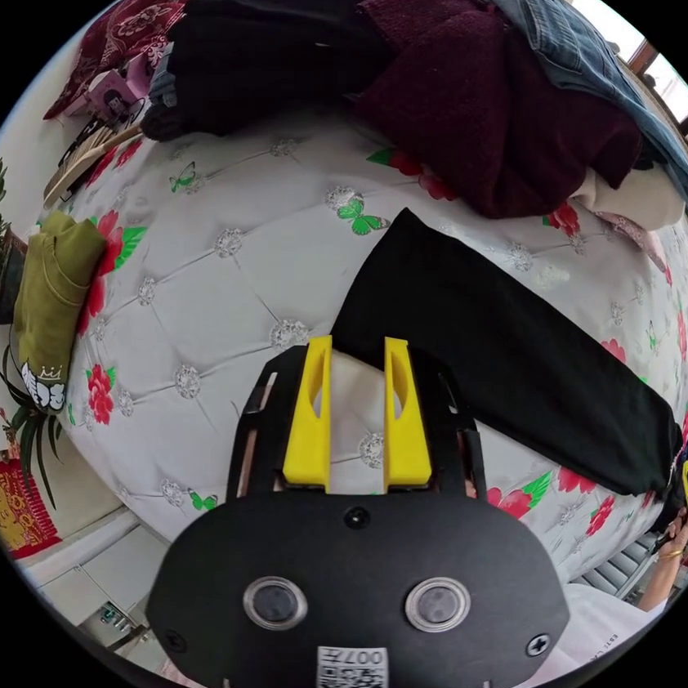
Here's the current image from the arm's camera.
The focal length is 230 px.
Measure the surface at column 209, row 462 to the surface at column 311, row 257, straight line. Say it as you would aloud.
Answer:
twenty-two centimetres
Measure the surface at column 234, row 304 to the surface at column 212, row 210, straight line. Say it as you would aloud.
Answer:
twelve centimetres
Measure the surface at column 210, row 478 to the surface at column 362, row 181, straight line. Say it as you would aloud.
Answer:
thirty-four centimetres
distance from camera to the surface at column 210, row 478? Say it as you would aloud.
Answer:
nineteen centimetres
How far away from the viewer does the surface at column 234, row 304 sit? Say it as you would aloud.
Answer:
twenty centimetres
Checking: how far is the surface at column 288, row 286 from my camera right now? Say it as you would aloud.
Answer:
twenty centimetres
Estimate how far from the lens the surface at column 212, row 210 is. Say it as you would aloud.
Answer:
twenty-one centimetres
What's the distance to the surface at column 362, row 181 from the camera position? Say it as you would aloud.
Answer:
twenty centimetres
